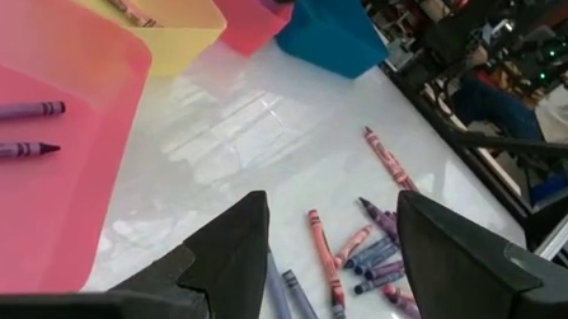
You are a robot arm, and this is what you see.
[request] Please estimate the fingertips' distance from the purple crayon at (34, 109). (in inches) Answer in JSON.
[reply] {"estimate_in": 9.5}
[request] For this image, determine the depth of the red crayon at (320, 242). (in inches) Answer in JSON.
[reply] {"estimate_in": 14.8}
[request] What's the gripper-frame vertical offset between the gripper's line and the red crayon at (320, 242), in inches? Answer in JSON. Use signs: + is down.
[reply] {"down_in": 6.3}
